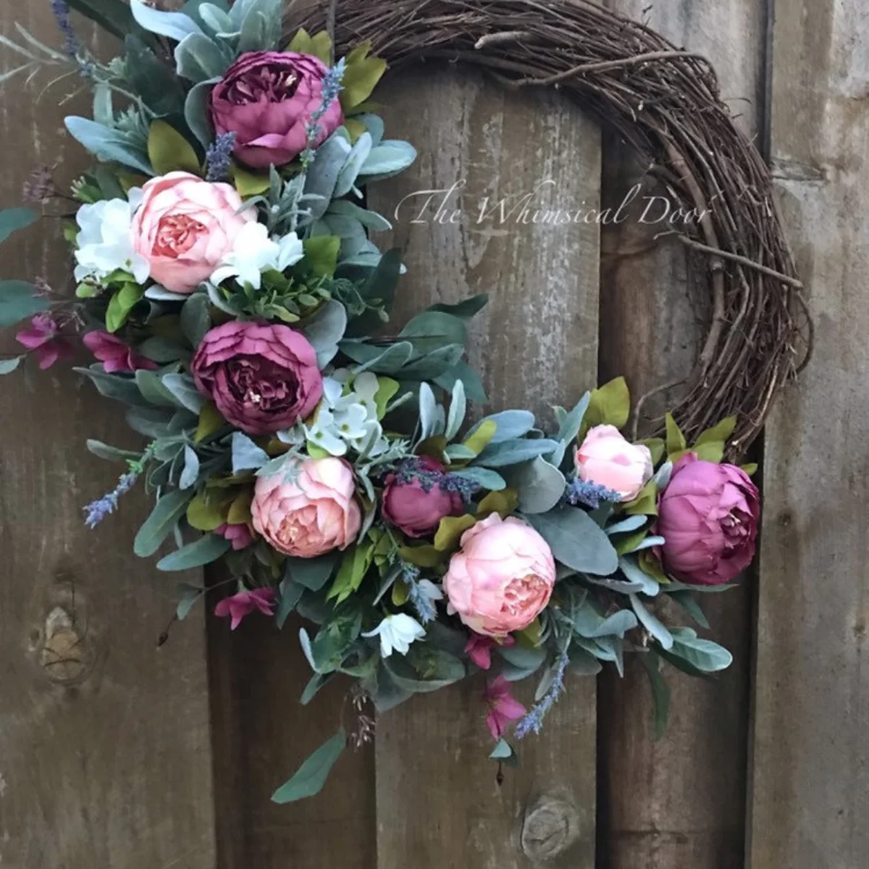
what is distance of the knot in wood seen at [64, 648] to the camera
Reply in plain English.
I'd say 0.946 m.
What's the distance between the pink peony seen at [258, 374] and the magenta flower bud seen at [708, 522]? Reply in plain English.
roughly 0.321 m
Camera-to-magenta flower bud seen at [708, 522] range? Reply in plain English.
It's about 0.871 m away.
